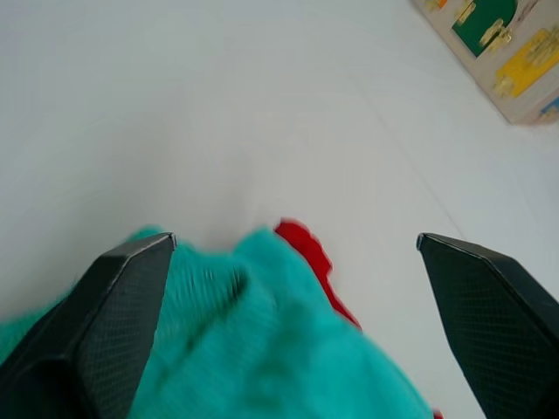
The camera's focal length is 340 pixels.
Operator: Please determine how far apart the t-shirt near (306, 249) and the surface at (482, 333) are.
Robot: ~13.5 cm
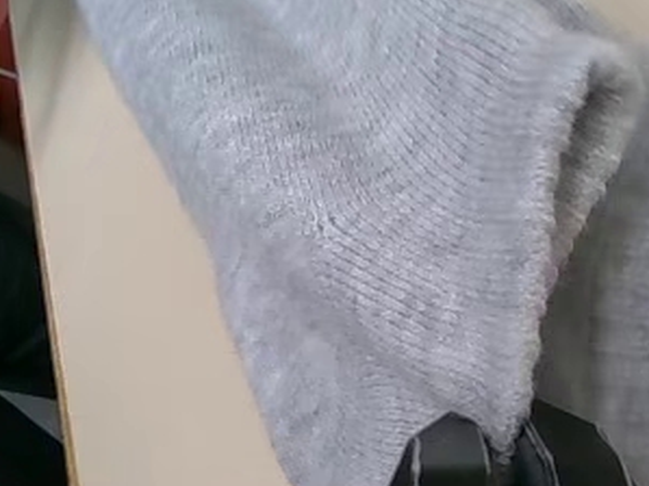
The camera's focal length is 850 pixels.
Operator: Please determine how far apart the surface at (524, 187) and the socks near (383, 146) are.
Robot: ~2.5 cm
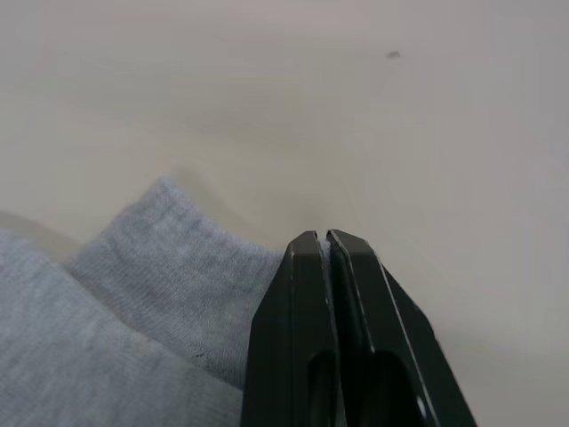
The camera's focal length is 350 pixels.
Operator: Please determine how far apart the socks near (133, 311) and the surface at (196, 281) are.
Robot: ~1.7 cm
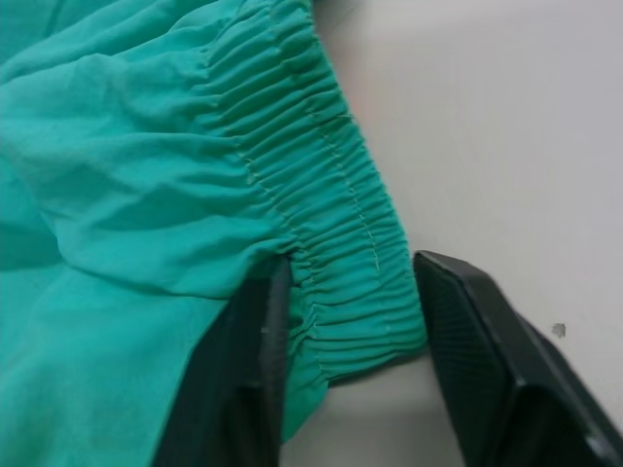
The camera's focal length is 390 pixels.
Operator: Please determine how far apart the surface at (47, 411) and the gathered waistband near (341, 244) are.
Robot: ~7.6 cm
